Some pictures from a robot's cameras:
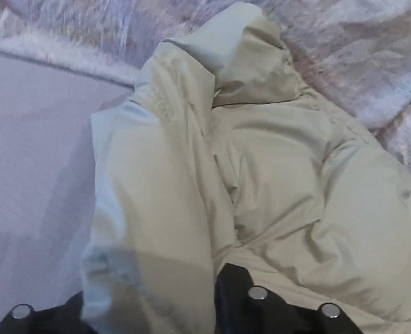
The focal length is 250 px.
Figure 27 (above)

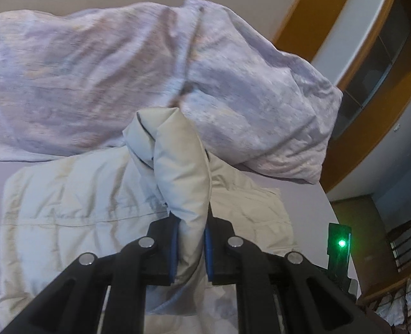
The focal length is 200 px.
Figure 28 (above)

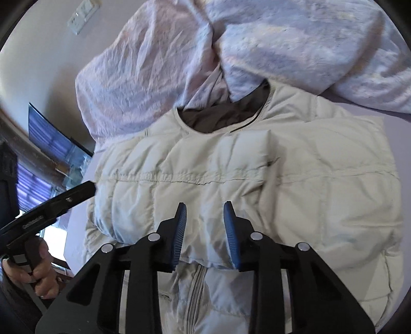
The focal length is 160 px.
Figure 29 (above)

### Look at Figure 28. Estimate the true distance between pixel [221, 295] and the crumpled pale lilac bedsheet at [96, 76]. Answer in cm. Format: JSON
{"result_cm": 42.6}

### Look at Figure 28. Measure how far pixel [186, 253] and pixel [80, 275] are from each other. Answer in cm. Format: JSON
{"result_cm": 5.3}

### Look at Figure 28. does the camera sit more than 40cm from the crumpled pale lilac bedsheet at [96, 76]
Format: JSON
{"result": false}

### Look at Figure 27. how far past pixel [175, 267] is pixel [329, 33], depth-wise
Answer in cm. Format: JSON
{"result_cm": 12.8}

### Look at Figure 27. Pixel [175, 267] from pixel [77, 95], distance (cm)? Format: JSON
{"result_cm": 19.8}

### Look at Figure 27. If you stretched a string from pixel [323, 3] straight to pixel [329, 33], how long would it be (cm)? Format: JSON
{"result_cm": 3.2}

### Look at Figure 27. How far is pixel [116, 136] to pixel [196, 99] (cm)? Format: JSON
{"result_cm": 5.8}

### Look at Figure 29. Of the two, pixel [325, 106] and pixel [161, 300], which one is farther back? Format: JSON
{"result": "pixel [325, 106]"}

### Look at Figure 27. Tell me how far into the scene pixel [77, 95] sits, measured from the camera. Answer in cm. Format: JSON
{"result_cm": 20.4}

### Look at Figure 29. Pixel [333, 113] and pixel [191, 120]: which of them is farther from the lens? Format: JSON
{"result": "pixel [191, 120]"}

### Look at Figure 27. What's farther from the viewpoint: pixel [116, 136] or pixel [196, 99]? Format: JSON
{"result": "pixel [196, 99]"}

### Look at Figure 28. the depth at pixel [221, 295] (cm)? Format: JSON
{"result_cm": 26.5}

